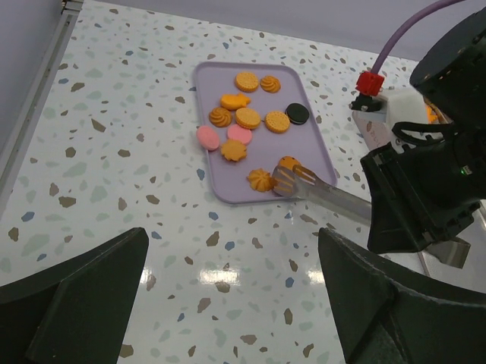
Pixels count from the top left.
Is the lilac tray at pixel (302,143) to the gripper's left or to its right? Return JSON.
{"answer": "right"}
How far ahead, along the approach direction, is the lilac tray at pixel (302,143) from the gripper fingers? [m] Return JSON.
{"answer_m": 0.341}
